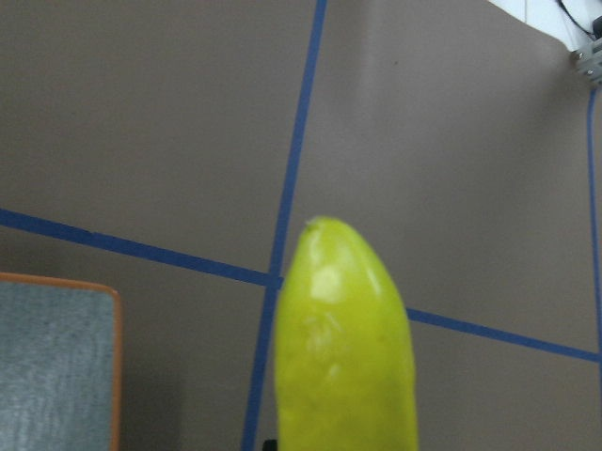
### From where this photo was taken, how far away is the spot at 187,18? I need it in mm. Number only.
355

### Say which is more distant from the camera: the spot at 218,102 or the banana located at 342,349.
spot at 218,102

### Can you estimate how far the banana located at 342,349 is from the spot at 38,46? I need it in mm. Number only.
317

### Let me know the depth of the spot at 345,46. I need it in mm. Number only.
420

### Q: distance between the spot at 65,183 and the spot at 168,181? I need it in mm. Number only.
68

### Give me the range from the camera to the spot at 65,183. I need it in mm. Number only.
295

